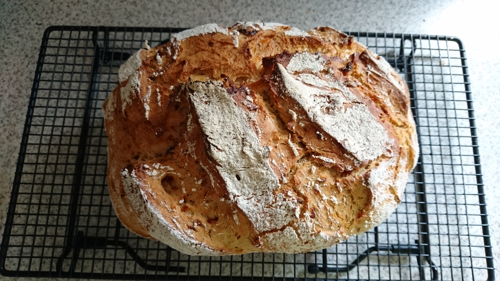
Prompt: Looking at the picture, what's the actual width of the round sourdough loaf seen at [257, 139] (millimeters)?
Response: about 250 mm

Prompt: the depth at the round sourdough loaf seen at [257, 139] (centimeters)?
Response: about 35.5 cm

